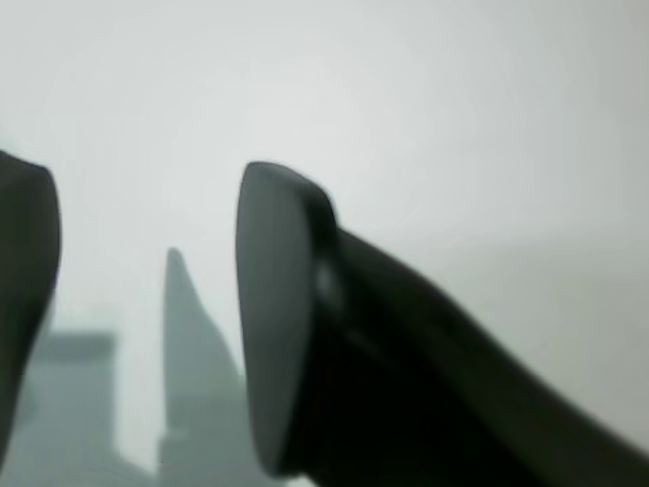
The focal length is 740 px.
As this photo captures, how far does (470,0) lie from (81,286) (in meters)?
0.120

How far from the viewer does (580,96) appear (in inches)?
7.88

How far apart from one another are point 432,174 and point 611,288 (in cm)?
5.2

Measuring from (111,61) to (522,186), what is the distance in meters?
0.107

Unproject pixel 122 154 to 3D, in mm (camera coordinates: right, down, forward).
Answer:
(-51, -22, 180)

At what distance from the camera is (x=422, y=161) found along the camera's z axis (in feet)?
0.634

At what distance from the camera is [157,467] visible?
0.595 ft

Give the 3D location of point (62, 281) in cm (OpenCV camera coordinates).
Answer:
(-6.6, 1.0, 17.7)

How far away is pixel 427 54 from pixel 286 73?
0.114ft

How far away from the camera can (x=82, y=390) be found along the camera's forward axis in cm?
17.8

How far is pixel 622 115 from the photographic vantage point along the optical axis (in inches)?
7.96

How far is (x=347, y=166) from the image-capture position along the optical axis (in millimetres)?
190

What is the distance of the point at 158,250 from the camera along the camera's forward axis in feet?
0.596

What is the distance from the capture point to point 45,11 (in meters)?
0.177

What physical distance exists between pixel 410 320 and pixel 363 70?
122 millimetres

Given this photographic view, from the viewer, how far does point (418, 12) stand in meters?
0.193

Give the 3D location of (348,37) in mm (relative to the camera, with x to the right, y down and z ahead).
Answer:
(5, -51, 190)

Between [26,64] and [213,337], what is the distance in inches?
3.30
